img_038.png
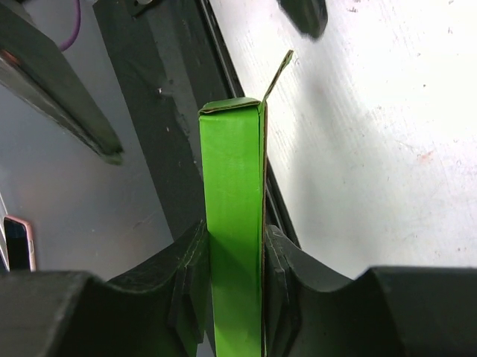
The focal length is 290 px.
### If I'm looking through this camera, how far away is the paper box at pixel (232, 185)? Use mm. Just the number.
117

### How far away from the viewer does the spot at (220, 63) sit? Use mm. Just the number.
293

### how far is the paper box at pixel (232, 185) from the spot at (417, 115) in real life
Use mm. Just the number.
187

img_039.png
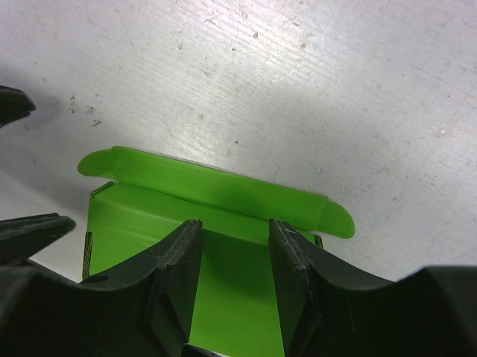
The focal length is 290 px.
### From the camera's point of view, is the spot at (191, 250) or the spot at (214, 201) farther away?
spot at (214, 201)

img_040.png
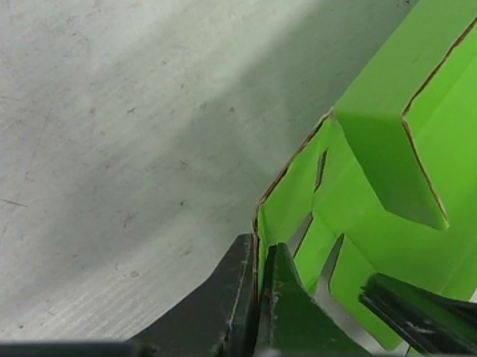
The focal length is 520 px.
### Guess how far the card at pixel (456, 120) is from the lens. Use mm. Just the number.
216

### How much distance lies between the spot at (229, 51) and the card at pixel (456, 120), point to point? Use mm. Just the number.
108

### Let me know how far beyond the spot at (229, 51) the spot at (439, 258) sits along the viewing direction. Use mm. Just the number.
61

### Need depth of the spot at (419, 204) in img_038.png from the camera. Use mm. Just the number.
235

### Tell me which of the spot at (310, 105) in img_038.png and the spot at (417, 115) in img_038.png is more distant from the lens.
spot at (310, 105) in img_038.png

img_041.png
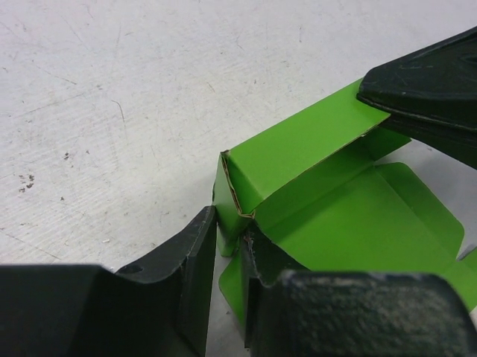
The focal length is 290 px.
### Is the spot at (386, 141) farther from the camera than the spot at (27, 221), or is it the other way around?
spot at (386, 141)

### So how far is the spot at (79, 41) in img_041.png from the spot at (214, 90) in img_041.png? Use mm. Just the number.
110

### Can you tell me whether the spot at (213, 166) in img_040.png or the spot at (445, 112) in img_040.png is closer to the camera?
spot at (213, 166) in img_040.png

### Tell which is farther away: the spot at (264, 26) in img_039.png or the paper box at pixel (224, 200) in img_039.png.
paper box at pixel (224, 200) in img_039.png

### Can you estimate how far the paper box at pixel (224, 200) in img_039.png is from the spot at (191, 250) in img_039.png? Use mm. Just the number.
57

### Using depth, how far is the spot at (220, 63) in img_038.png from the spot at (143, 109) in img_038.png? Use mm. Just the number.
113

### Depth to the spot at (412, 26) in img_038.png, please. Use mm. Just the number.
217

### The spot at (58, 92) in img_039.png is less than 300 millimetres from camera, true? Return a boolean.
true

